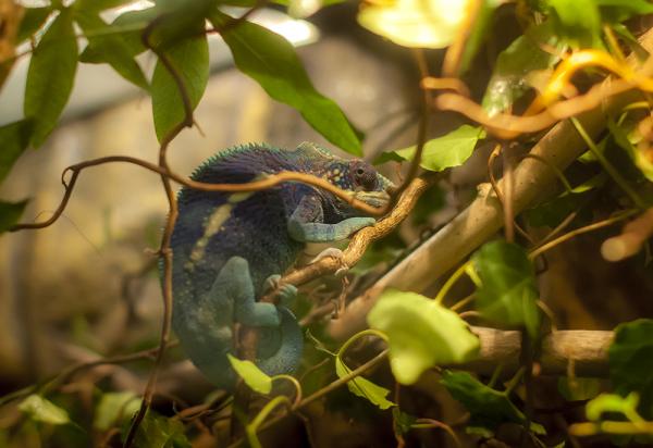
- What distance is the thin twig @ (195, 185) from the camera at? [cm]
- The thin twig @ (195, 185) has a depth from the camera of 58.7 cm.
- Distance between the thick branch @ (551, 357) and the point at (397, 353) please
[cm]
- A string stretched from the thick branch @ (551, 357) to the point at (397, 353) would measure 18.9 cm.
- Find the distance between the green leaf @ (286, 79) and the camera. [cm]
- The camera is separated from the green leaf @ (286, 79) by 61.4 cm.
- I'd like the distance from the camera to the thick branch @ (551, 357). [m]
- The thick branch @ (551, 357) lies at roughly 0.668 m from the camera.
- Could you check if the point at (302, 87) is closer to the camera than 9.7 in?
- no
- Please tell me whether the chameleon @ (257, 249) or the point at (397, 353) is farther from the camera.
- Of the two, the chameleon @ (257, 249) and the point at (397, 353), the farther is the chameleon @ (257, 249).
